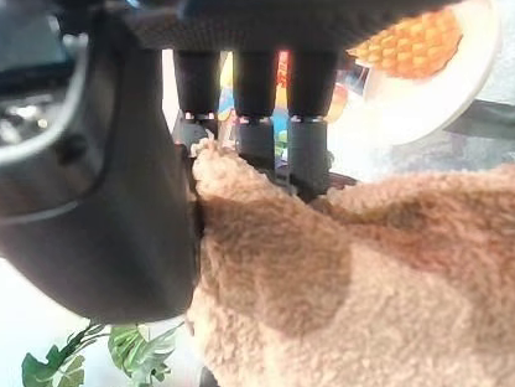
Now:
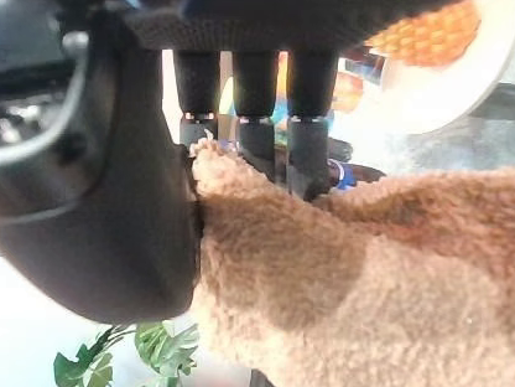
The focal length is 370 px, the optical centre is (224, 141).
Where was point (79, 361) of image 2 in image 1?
[49, 363]
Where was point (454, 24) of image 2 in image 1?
[436, 38]
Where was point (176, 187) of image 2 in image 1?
on the gripper
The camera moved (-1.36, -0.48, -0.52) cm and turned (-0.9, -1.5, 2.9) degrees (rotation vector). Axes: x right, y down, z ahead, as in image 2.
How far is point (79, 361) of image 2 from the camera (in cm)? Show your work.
Same point in image 1: (49, 363)
Lens distortion: small
Corrected for the turn = (49, 363) rotated by (0.9, 1.5, -2.9) degrees = (73, 361)
Disparity in x = 73 − 79 = -6 px, too small to triangulate
Depth by eye ≈ 116.9 cm
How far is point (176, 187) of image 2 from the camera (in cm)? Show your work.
Same point in image 1: it moves with the camera, so can't triangulate
Depth by eye ≈ 8.0 cm
